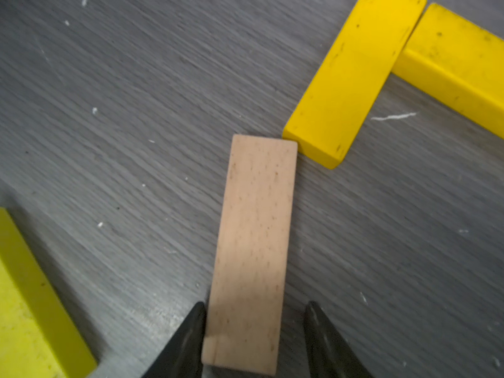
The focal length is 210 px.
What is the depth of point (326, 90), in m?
0.092
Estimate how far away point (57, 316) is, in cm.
9.4
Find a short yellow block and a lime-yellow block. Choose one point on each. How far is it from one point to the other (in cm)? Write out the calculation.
Short yellow block: pixel (332, 109), depth: about 9.1 cm
Lime-yellow block: pixel (25, 340), depth: about 8.6 cm
Difference in the image plane: about 15.5 cm
Depth difference = 9.1 - 8.6 = 0.5 cm
Distance = sqrt(difference in the image plane^2 + depth difference^2) = sqrt(15.5^2 + 0.5^2) = 15.5 cm
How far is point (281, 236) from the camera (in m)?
0.086
